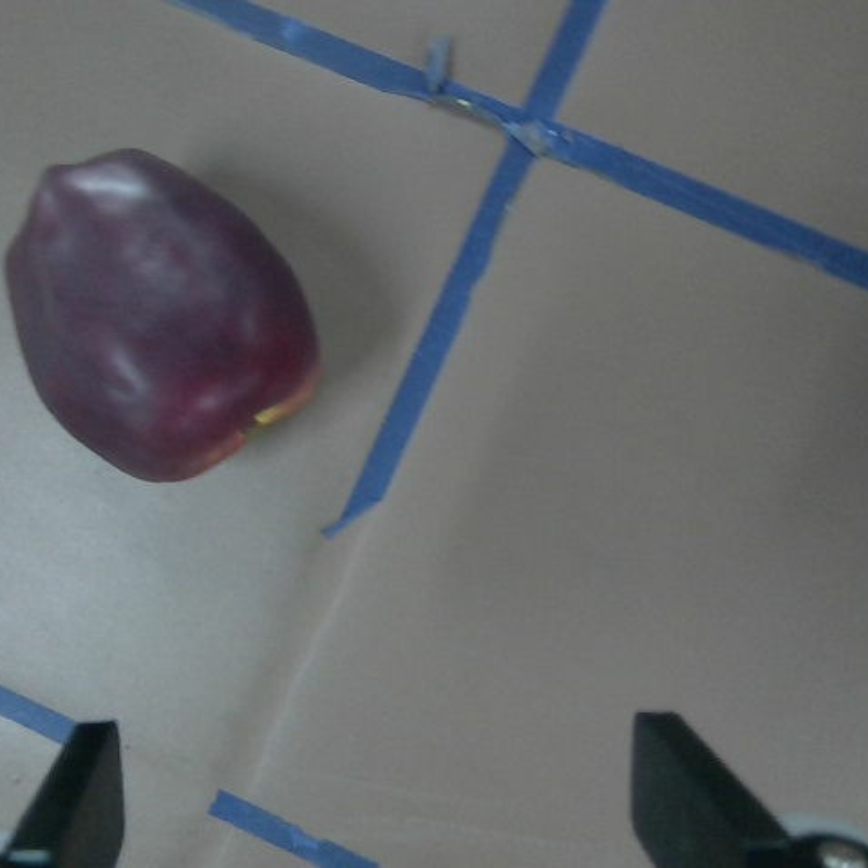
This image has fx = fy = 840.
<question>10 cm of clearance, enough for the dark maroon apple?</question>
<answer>Yep</answer>
